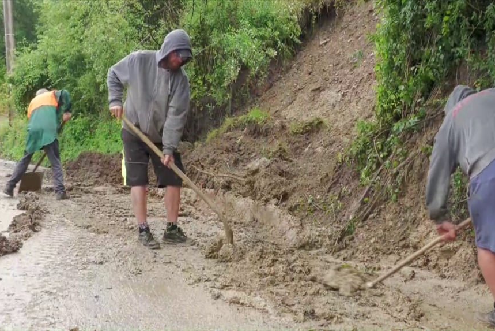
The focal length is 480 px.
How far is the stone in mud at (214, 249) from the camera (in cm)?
455.1
